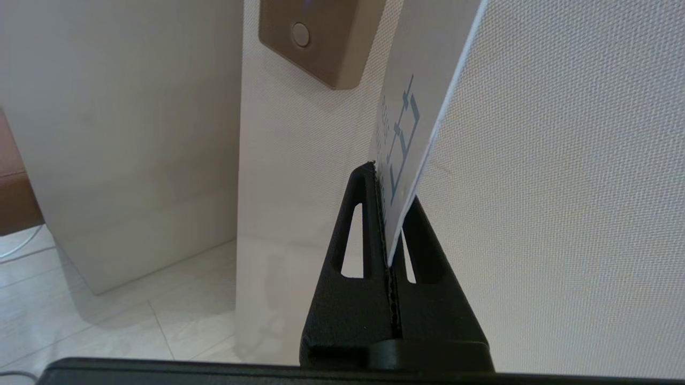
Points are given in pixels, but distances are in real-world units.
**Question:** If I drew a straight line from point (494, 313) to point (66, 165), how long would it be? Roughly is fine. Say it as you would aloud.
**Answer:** sixty-nine centimetres

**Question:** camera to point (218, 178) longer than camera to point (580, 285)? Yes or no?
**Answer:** yes

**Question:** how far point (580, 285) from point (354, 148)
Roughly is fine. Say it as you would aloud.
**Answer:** sixteen centimetres

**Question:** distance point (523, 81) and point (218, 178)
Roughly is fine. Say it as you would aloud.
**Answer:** seventy-seven centimetres

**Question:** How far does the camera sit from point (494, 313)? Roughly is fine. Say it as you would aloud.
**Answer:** twenty-three centimetres

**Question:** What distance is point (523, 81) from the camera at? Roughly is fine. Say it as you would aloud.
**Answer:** sixteen centimetres

